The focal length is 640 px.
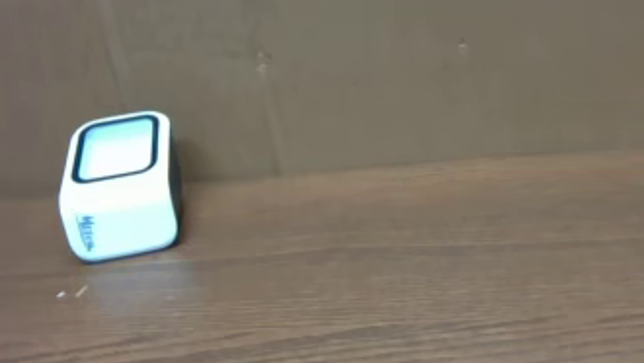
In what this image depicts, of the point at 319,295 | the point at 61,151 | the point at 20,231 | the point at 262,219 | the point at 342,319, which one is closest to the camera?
the point at 342,319

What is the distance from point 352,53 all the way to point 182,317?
0.29 meters

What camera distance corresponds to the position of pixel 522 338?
37.0 centimetres

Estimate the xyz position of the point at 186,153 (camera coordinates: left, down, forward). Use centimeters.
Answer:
(13.9, -2.9, 67.3)

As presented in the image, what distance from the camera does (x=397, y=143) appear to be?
62.6cm

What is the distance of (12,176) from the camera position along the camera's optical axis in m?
0.73

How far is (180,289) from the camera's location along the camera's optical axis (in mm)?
487

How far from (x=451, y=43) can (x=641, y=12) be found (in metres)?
0.17

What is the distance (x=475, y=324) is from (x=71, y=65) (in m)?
0.48

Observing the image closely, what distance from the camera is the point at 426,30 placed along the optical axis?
57.3cm

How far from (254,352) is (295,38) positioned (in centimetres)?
31.2

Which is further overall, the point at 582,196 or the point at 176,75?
the point at 176,75

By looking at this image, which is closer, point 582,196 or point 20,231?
point 582,196

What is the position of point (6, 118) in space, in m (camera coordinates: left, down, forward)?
(0.329, -0.067, 0.694)

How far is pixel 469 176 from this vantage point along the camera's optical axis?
1.917 ft

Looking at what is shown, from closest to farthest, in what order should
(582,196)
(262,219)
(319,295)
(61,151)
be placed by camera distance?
(319,295) < (582,196) < (262,219) < (61,151)

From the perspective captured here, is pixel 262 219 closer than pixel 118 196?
No

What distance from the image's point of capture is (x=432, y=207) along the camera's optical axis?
0.54m

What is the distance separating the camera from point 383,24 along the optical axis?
578 mm

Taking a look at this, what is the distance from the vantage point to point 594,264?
425 millimetres

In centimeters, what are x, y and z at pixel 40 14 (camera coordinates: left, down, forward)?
(27.0, -16.1, 63.4)

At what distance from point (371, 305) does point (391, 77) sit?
25.2 centimetres

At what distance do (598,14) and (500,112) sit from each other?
122mm
